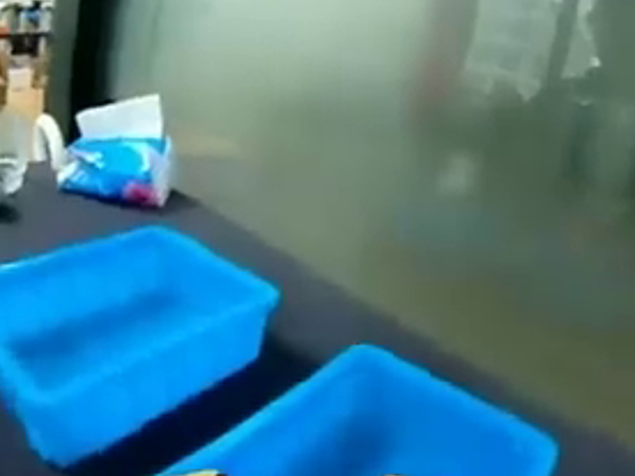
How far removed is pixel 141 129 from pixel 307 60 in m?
0.191

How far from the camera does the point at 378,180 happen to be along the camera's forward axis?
0.407 metres

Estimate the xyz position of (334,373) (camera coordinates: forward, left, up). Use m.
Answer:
(0.233, -0.009, -0.066)

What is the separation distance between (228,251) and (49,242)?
16.8cm

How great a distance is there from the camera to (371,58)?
38.5 centimetres

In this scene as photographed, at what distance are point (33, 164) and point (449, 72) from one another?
51.5 cm

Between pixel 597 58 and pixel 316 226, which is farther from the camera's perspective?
pixel 316 226

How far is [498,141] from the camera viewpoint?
333mm

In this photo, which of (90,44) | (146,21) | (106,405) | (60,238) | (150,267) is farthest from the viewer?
(90,44)

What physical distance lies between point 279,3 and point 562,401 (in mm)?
432

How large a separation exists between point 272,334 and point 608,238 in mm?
248

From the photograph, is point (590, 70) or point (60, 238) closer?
point (590, 70)

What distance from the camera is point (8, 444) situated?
0.193 meters

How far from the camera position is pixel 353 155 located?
417mm

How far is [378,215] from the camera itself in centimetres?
41.3

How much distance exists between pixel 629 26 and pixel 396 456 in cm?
30.7

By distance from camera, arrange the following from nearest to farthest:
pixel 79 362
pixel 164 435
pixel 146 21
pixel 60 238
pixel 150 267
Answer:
pixel 164 435
pixel 79 362
pixel 150 267
pixel 60 238
pixel 146 21

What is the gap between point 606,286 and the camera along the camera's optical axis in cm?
30.0

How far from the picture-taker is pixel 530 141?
0.318 meters

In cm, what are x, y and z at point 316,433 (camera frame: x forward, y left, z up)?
(22.7, 0.0, -9.6)

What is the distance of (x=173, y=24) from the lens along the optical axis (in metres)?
0.543

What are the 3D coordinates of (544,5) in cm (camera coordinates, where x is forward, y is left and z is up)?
(28.7, -15.9, 16.3)

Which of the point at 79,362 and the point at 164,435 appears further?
the point at 79,362
